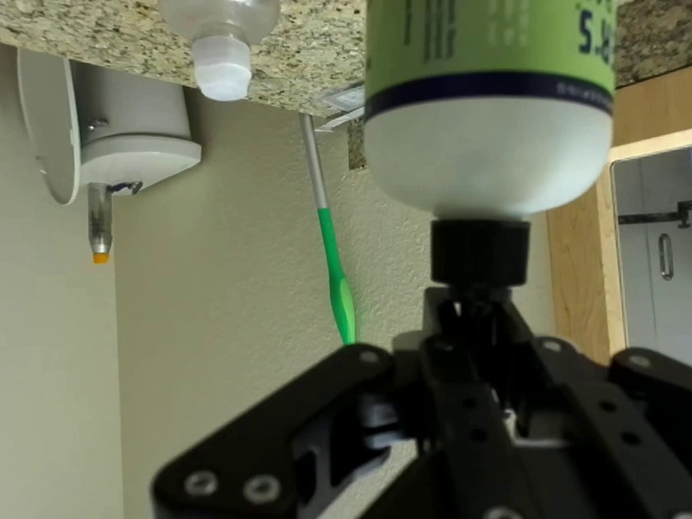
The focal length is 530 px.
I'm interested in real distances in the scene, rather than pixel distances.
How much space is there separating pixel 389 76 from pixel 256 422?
0.087m

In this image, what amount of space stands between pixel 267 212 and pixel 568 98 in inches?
35.76

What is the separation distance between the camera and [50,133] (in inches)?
47.67

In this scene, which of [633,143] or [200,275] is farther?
[200,275]

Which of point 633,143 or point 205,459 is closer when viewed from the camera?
point 205,459

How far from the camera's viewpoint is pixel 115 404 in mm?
1669

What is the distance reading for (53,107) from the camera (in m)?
1.165

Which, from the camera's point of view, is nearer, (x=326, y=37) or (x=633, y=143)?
(x=633, y=143)

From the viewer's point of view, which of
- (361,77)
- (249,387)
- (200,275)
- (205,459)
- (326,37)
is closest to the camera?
(205,459)

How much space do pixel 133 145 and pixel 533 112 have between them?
1.127 meters

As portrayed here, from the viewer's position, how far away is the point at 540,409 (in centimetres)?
11.6

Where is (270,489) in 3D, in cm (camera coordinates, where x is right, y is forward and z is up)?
(-1.2, 8.7, -3.7)

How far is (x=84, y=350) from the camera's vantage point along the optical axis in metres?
1.612

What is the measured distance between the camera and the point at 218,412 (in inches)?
47.05

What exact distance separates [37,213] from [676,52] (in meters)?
1.574

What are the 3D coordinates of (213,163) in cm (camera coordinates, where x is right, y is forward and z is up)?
(-28.2, 115.3, 20.5)

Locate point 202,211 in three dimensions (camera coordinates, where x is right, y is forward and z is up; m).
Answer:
(-0.318, 1.204, 0.107)

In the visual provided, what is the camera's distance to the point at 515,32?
0.117 m

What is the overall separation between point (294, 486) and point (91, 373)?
1.736 m

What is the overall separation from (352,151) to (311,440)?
74.1 centimetres

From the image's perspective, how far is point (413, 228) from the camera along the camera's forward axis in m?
0.729

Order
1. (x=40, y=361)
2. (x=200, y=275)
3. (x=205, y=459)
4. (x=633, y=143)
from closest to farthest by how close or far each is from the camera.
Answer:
(x=205, y=459) < (x=633, y=143) < (x=200, y=275) < (x=40, y=361)

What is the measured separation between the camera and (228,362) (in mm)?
1145
